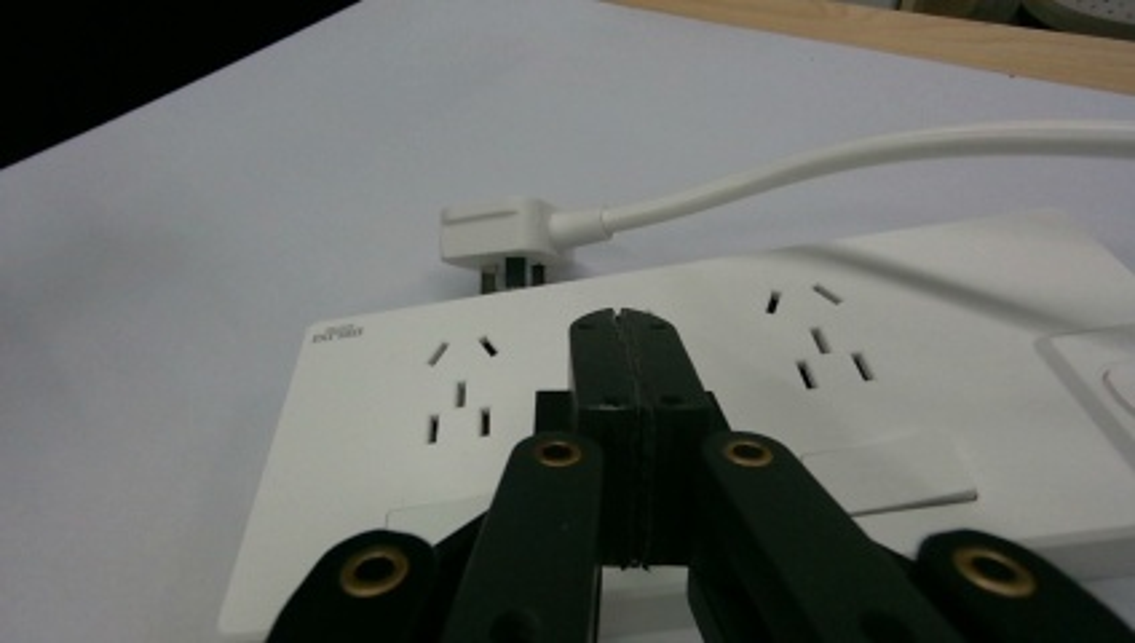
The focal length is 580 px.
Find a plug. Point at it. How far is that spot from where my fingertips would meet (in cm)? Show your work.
Where the fingertips would meet: pixel (612, 365), depth ≈ 11.2 cm
Plug: pixel (507, 234), depth ≈ 16.8 cm
Forward = object depth − fingertip depth = 16.8 − 11.2 = 5.6 cm
Right of the fingertips ≈ -2.6 cm
Down from the fingertips ≈ -3.4 cm
Straight-line distance = √(forward² + right² + down²) = √(5.6² + (-2.6)² + (-3.4)²) = 7.0 cm
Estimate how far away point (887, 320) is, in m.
0.138
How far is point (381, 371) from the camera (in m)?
0.152
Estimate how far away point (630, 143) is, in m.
0.250
